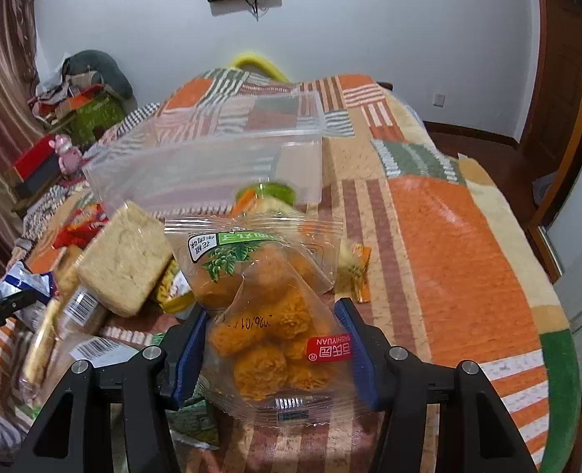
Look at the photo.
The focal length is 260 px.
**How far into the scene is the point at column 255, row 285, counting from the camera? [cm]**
approximately 9.0 centimetres

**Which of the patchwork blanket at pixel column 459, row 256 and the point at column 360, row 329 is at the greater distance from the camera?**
the patchwork blanket at pixel column 459, row 256

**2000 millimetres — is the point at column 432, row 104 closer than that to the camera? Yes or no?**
yes

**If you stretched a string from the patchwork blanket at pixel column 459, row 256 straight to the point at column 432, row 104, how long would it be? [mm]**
approximately 1780 millimetres

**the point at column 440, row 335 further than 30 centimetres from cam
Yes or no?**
no

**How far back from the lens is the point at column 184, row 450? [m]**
approximately 0.091 metres

